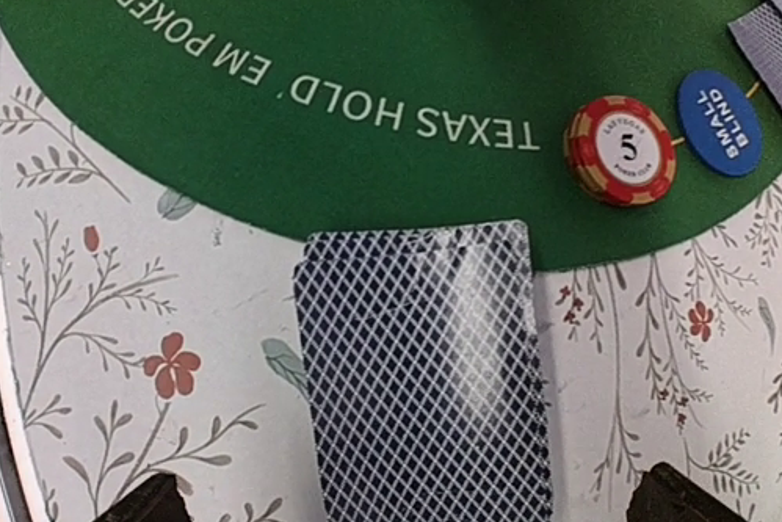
**Question:** Ranked by vertical place in the image, with rank 1 nearest the top edge, which of the blue small blind button near 720,123 or the face-down deck has the higher-numbered rank?
**Answer:** the face-down deck

**Question:** Suppose the blue small blind button near 720,123 and a cup placed at the exact middle of the image trade positions. Which way does the cup travel, left or right?
**Answer:** right

**Question:** If the arm on the image's right takes whichever of the two is further right, which does it take, the face-down deck or the blue small blind button near 720,123?
**Answer:** the blue small blind button

